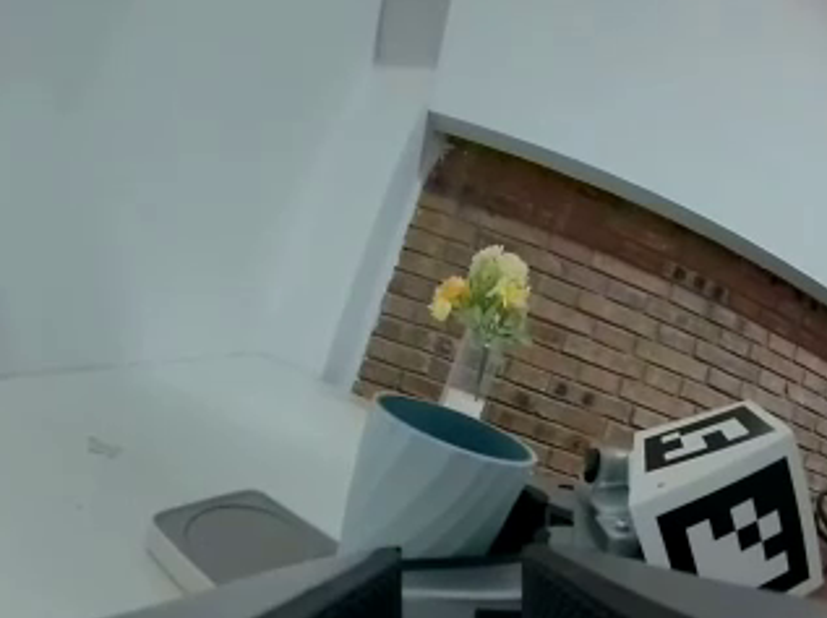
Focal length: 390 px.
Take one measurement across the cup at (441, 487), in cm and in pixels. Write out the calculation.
Real size ≈ 6.9 cm
Endpoints: (353, 468), (516, 504)
Size in pixels = √((516 − 353)² + (504 − 468)²) = 167 px
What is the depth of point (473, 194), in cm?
94.2
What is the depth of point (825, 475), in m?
1.023
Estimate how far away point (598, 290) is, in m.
0.966
